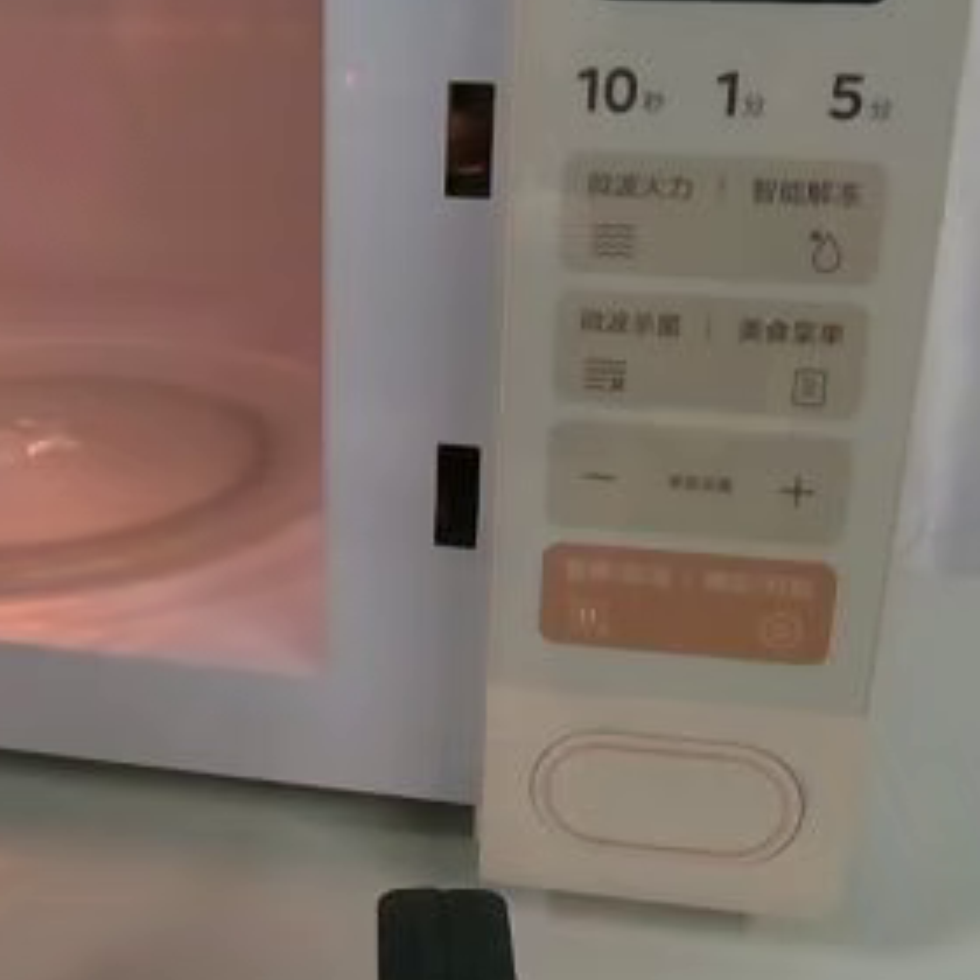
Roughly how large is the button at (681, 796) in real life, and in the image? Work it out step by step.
Actual size ≈ 5.7 cm
Edge pixels: (532, 779), (803, 811)
Size in the image = √((803 − 532)² + (811 − 779)²) = 273 px
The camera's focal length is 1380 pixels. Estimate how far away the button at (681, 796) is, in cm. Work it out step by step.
Depth = focal length × actual size / size in the image = 1380 × 5.7 / 273 = 28.8 cm
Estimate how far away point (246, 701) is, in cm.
33.7
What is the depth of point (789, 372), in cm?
26.0
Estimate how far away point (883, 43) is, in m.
0.24
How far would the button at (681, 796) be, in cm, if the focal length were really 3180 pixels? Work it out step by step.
Depth = focal length × actual size / size in the image = 3180 × 5.7 / 273 = 66.4 cm
